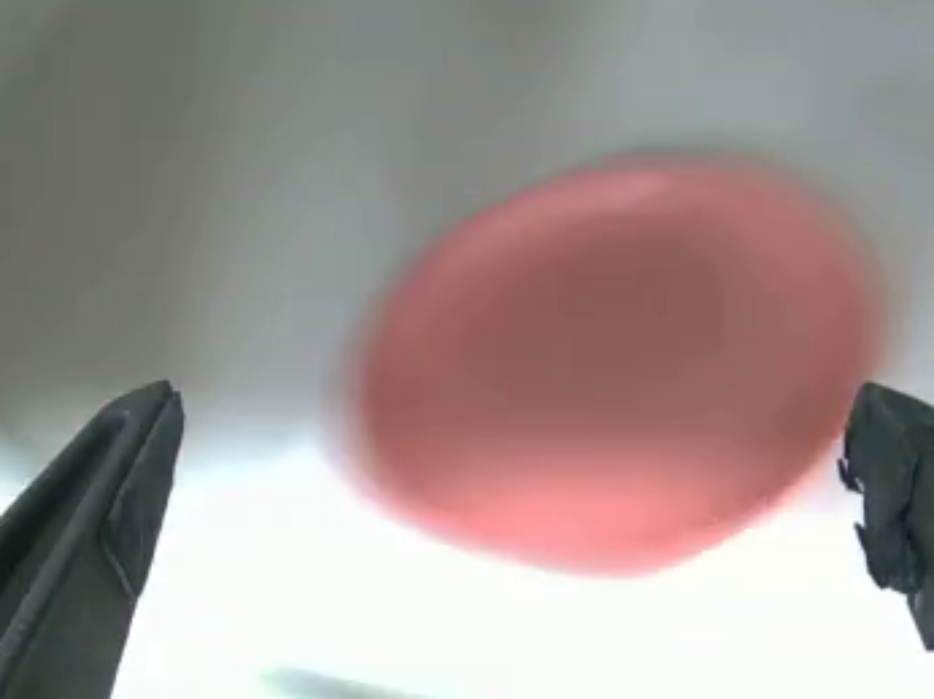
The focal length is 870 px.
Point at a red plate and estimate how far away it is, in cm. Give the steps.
Location: (622, 349)
Endpoints: (360, 367), (870, 367)
Apparent size = 870 - 360 = 510 px
True size ≈ 16.6 cm
Depth = focal length · true size / apparent size = 870 · 16.6 / 510 = 28.3 cm
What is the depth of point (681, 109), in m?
0.330
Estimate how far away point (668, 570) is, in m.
0.233
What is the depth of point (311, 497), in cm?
29.1
